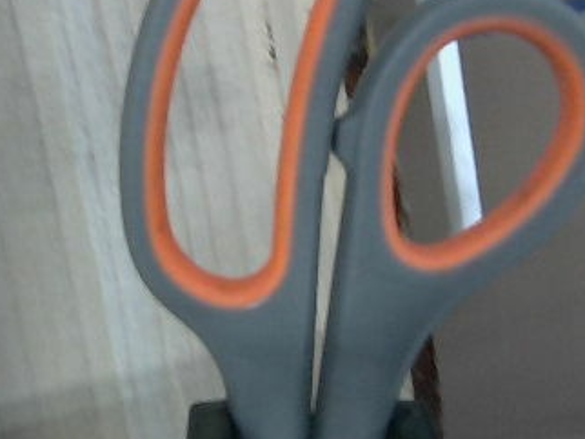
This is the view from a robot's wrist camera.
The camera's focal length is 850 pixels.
The point at 340,405 and the point at 75,57: how much farther off is the second one? [mm] Number only. 133
Give the depth of the point at 57,234 relative to the camera. [mm] Number only. 292
What's the z-distance of the point at 2,303 from the camera? [mm] Number only. 292
Along the viewing direction, how far away is the point at 213,78? [mm] Number only. 295
How far away from the viewer does the point at 198,185 sit? [mm] Number only. 301
